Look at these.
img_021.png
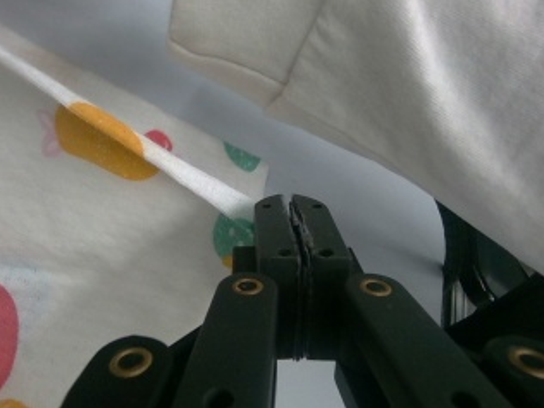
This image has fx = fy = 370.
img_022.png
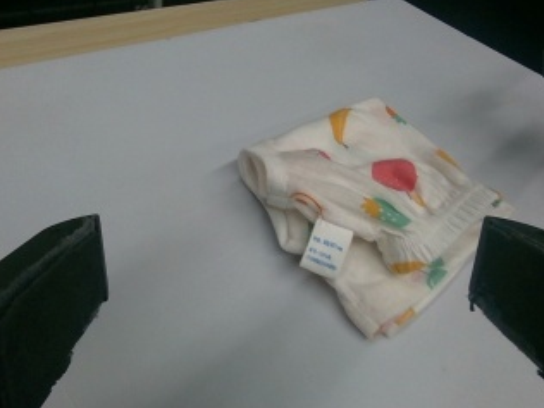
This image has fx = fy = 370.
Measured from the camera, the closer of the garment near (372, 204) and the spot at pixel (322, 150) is the garment near (372, 204).
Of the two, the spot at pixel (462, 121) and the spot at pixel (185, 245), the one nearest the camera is the spot at pixel (185, 245).
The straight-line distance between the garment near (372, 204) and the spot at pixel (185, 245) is 0.103 m.
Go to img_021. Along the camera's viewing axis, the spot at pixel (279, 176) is 0.200 m out.
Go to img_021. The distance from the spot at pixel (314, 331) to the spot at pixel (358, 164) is 0.176 m.
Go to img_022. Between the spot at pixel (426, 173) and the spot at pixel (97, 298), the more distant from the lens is the spot at pixel (426, 173).
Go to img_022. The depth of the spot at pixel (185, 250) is 0.196 m.
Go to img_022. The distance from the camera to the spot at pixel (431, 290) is 0.212 m.
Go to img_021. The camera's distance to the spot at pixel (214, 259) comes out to 0.162 m.
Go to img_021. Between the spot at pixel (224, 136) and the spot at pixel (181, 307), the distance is 0.089 m.
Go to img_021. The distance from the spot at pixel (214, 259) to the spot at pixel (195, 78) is 0.100 m.
